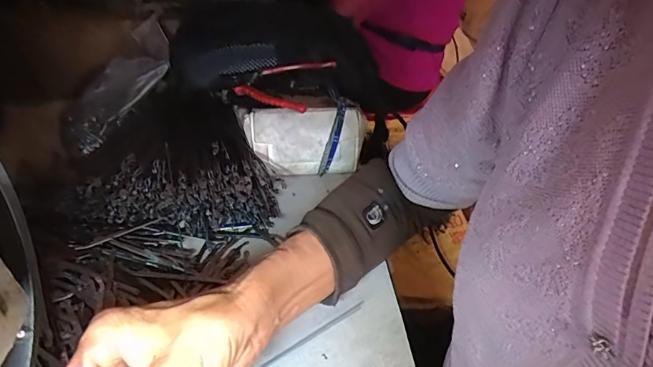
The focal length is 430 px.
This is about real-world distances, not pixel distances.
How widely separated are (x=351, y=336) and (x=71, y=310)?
213mm

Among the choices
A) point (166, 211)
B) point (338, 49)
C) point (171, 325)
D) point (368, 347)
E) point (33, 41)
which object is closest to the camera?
point (171, 325)

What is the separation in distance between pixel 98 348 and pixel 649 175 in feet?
0.847

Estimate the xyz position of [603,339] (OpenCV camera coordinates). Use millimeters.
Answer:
(116, 65, 177)

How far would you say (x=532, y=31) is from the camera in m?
0.217

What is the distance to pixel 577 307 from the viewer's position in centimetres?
18.4

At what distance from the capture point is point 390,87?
0.932 metres

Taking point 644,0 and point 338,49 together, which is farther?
point 338,49

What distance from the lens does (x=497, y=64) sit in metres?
0.235

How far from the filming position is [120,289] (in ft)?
1.078

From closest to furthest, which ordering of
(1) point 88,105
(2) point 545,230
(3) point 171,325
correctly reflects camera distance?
1. (2) point 545,230
2. (3) point 171,325
3. (1) point 88,105

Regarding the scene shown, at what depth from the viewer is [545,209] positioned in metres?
0.198

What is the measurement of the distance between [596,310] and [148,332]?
8.26 inches

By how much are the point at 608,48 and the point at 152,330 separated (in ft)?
0.828

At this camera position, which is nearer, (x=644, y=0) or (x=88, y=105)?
(x=644, y=0)

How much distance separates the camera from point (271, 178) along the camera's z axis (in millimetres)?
427

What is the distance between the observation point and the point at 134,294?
12.90 inches

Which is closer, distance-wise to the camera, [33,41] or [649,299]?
[649,299]

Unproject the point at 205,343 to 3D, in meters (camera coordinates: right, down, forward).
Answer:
(-0.061, 0.080, 0.214)

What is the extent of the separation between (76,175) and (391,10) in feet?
2.111

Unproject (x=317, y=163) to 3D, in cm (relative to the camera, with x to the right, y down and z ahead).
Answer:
(-1.0, -2.2, 47.6)

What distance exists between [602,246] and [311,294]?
0.180 meters

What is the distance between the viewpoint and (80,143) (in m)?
0.441
